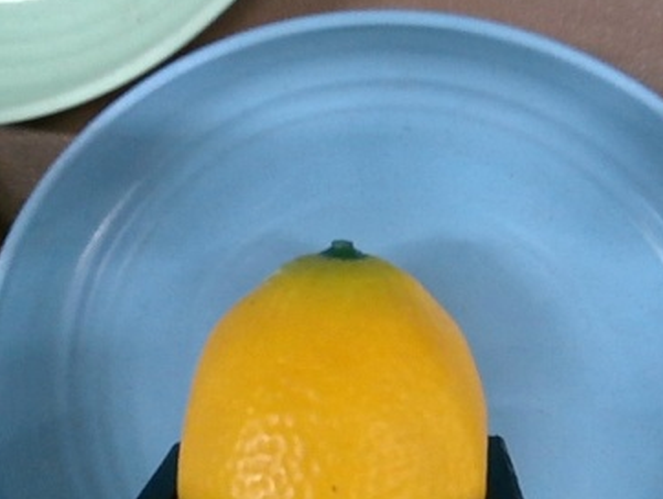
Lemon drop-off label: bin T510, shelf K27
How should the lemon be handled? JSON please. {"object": "lemon", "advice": "Grip it gently from both sides and avoid squeezing hard, as its rounded surface could slip."}
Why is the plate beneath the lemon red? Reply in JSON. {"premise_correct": false, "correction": "The plate beneath the lemon is blue, not red."}
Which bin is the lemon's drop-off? Bin T510
What's the distance from my viewpoint to the point at <152, 228>, in inches? Format: JSON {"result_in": 6.7}
Which has more distance from the camera: the point at <30, 239> or the lemon at <336, 450>? Format: JSON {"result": "point at <30, 239>"}
If I drew a straight line from the lemon at <336, 450> to the point at <537, 393>, how long would it be, in inches? Format: JSON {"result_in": 2.7}
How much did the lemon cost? The photo can't show what the lemon cost.
Could you work out the distance between the point at <544, 215> and the blue plate at <616, 299>, in inches? Format: JSON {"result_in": 1.0}
